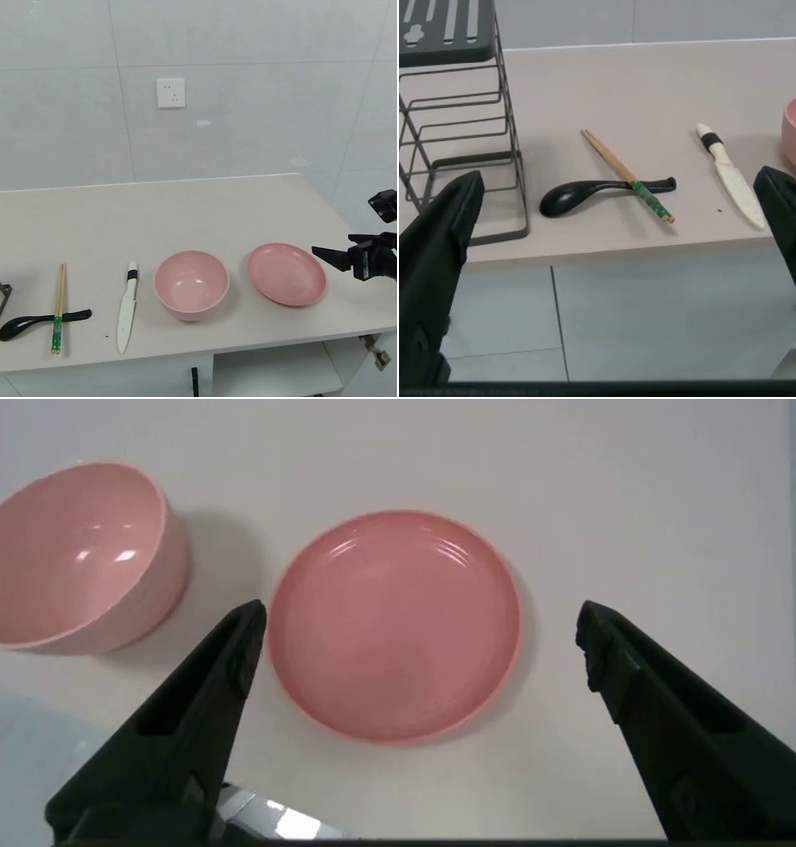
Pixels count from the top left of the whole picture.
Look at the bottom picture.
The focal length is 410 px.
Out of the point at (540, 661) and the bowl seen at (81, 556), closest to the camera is the point at (540, 661).
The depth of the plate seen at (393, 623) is 29 cm.
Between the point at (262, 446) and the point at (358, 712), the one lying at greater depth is the point at (262, 446).
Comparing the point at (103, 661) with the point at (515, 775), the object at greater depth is the point at (103, 661).
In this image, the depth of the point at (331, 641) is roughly 29 cm.
